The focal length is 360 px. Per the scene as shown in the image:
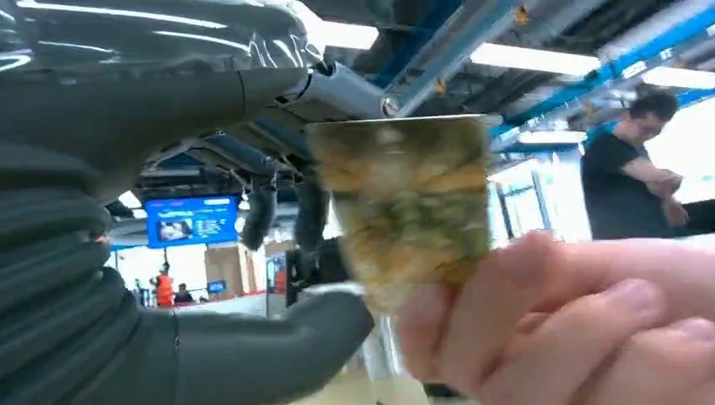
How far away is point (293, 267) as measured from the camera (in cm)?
91.9

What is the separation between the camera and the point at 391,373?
77.4 cm

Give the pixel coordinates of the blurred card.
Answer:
(405, 212)
